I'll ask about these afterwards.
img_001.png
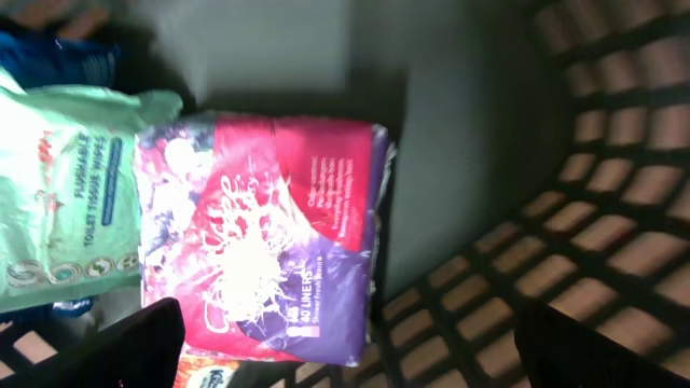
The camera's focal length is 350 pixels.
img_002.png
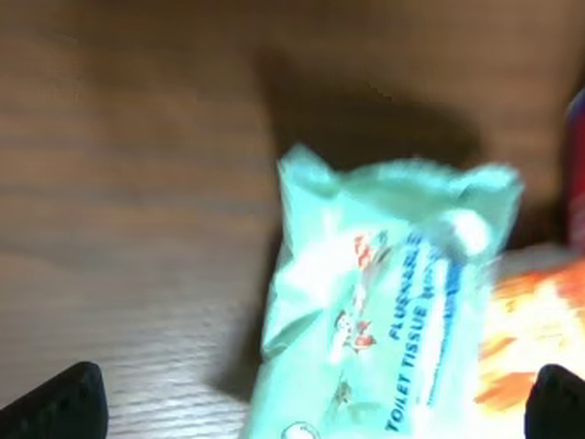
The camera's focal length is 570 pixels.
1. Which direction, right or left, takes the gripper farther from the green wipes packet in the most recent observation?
Left.
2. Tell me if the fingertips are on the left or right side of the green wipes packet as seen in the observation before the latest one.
Right.
